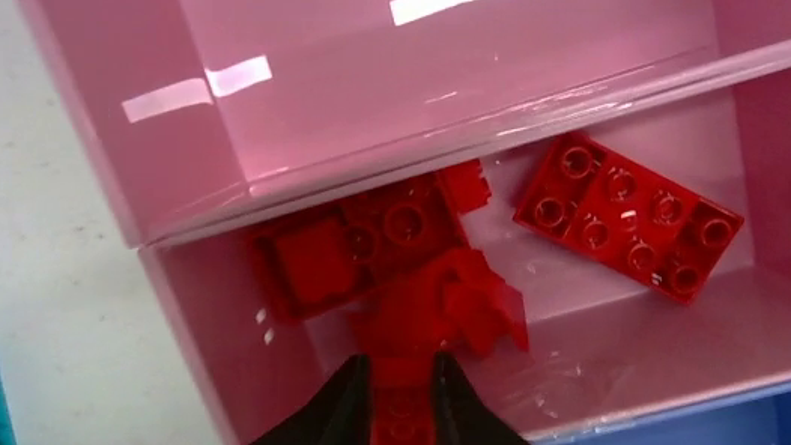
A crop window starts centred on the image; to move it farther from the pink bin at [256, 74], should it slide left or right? right
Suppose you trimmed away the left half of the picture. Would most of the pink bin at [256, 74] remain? no
